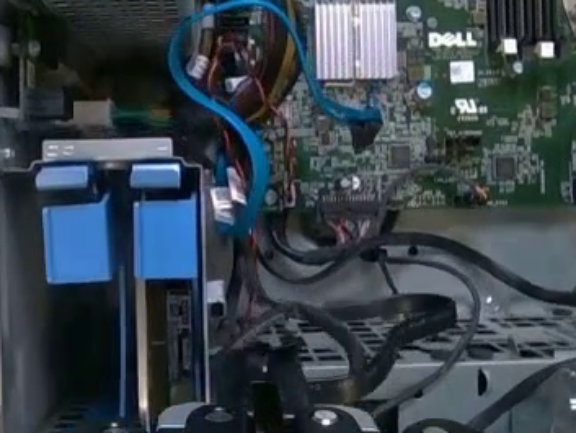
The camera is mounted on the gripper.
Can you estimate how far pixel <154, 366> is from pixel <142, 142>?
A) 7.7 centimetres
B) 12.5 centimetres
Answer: A) 7.7 centimetres
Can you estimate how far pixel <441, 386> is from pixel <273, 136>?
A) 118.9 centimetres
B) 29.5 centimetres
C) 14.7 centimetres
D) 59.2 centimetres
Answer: C) 14.7 centimetres
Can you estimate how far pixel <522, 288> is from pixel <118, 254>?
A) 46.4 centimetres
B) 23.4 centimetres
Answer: B) 23.4 centimetres
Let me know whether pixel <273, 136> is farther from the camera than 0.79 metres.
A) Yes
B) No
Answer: B) No
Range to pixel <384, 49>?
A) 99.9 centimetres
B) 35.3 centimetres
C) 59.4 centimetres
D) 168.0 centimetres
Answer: B) 35.3 centimetres
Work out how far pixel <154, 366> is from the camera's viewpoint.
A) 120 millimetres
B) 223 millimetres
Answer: B) 223 millimetres
